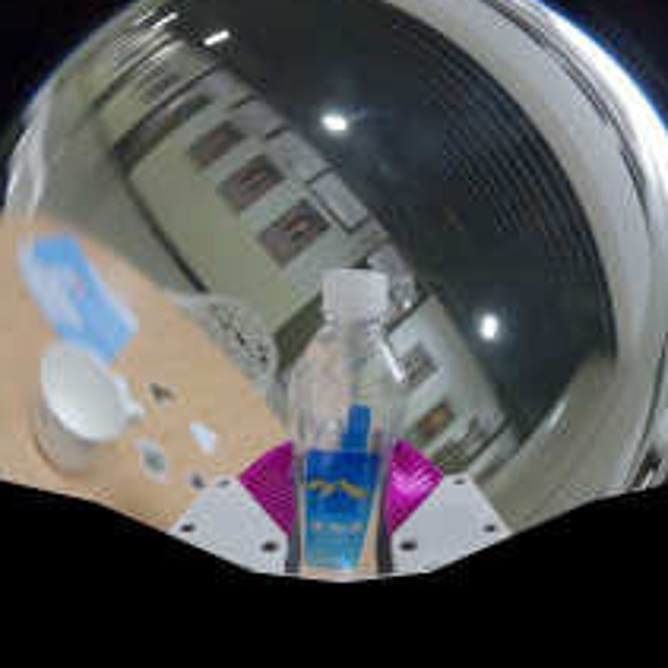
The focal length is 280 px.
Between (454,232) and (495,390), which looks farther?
(495,390)

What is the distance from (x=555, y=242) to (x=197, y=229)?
160.89 inches

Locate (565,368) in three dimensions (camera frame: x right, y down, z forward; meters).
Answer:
(2.282, 0.355, 2.000)

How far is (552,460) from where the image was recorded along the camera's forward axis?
4.190 feet

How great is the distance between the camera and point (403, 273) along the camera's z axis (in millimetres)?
3964

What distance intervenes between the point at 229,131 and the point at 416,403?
5.369 meters

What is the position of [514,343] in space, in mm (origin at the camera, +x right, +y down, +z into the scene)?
(2076, 114, 2709)

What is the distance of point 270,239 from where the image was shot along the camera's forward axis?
3.594 meters

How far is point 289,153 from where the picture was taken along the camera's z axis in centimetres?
340.1

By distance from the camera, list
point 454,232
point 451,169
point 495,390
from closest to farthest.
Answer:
point 451,169 → point 454,232 → point 495,390

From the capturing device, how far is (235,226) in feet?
11.427

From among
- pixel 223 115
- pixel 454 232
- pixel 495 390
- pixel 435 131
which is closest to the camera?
pixel 435 131

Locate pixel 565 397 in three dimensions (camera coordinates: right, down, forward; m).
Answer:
(1.829, 0.513, 1.568)

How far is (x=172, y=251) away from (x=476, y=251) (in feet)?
12.638

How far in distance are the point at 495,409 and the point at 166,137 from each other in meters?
7.842

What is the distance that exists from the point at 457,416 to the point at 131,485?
17.017 feet

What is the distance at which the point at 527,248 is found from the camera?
1.605 m

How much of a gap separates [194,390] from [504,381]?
4299 millimetres

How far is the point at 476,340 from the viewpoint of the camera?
3.650 meters

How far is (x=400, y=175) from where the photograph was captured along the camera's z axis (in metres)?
2.312

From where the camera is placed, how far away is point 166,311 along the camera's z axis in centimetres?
61.0

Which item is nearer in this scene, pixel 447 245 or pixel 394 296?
pixel 447 245
